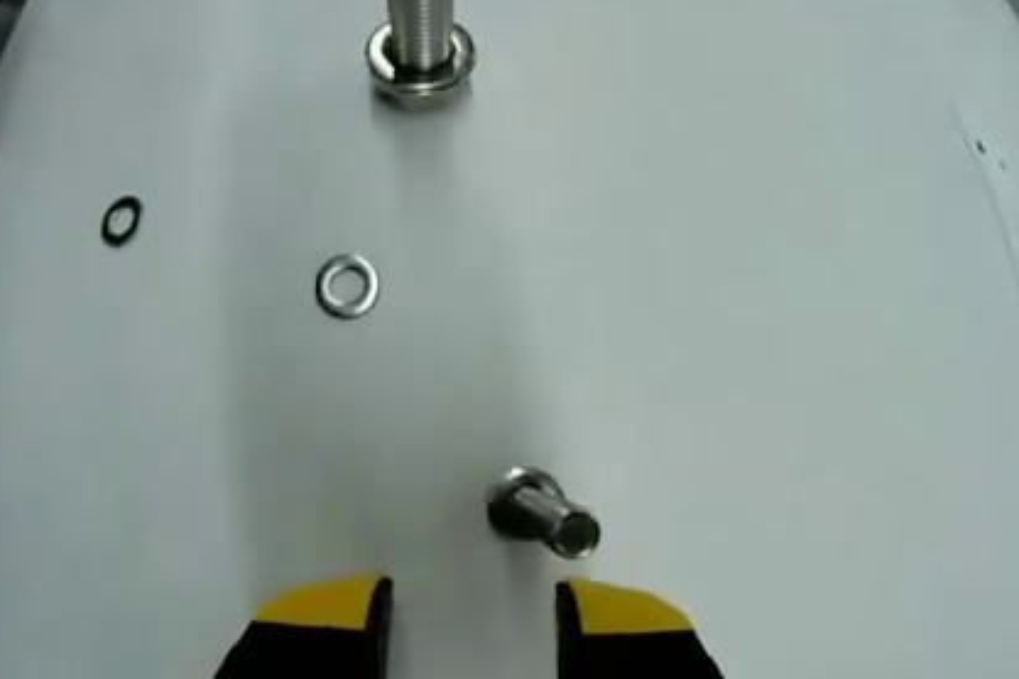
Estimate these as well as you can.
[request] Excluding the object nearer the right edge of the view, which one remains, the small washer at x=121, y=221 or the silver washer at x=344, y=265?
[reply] The small washer.
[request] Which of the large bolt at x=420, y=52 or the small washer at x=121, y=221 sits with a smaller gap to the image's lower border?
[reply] The small washer.
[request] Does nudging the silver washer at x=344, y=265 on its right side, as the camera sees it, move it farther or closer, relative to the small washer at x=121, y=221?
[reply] Closer.
